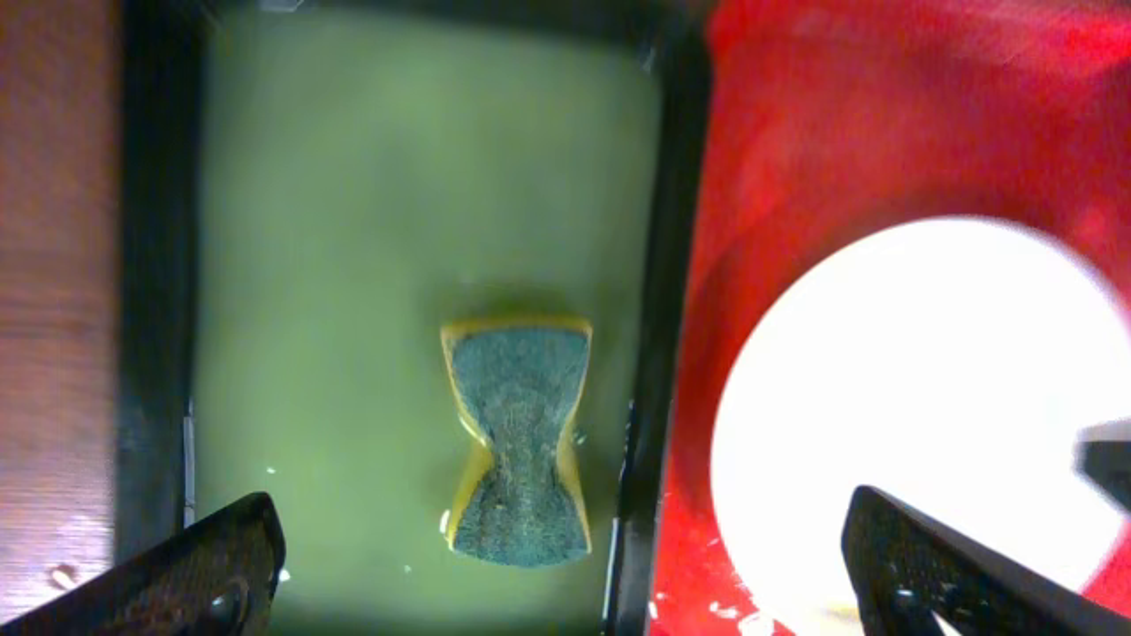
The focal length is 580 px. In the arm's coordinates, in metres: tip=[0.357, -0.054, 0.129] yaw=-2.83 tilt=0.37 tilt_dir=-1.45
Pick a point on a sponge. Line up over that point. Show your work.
Sponge: pixel (518, 440)
Where the gripper would land: (541, 379)
Offset right in the image ≈ -0.008 m
Offset up in the image ≈ -0.023 m
Image right, in the arm's axes = (cos(yaw), sin(yaw)) = (cos(-2.83), sin(-2.83)) = (-0.952, -0.307)
Image up, in the arm's axes = (-sin(yaw), cos(yaw)) = (0.307, -0.952)
Move = offset right * image right + offset up * image up = -0.008 * (-0.952, -0.307) + (-0.023) * (0.307, -0.952) = (0.001, 0.024) m
New position = tip + move = (0.357, -0.054) + (0.001, 0.024) = (0.358, -0.030) m
Distance to move = sqrt(0.001^2 + 0.024^2) = 0.024 m
Already lined up (within 0.02 m)? 0.024 >= 0.02, so no
